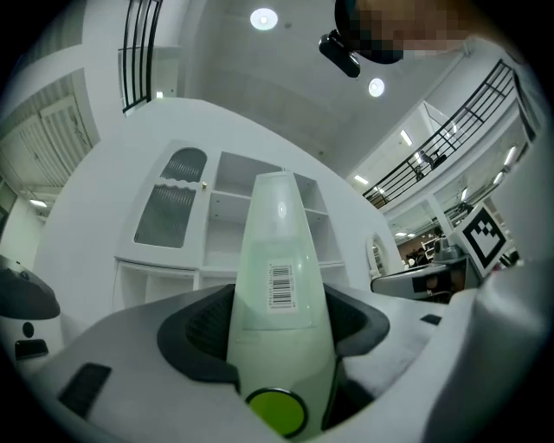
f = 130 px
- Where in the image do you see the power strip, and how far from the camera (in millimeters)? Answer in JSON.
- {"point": null, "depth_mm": null}
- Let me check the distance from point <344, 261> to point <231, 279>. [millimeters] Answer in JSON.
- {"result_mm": 606}
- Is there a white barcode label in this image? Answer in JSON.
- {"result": true}
